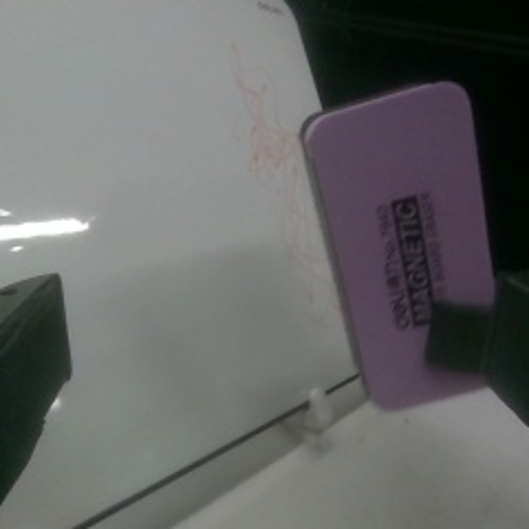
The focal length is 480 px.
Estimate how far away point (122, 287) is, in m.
0.22
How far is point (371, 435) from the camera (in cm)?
30.6
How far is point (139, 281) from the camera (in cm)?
22.4
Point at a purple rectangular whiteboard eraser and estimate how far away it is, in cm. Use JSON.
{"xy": [389, 146], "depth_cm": 15.3}
